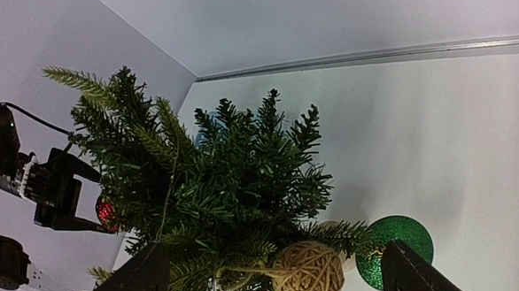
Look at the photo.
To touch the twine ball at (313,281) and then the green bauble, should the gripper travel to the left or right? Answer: right
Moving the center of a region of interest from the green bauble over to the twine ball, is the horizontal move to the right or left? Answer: left
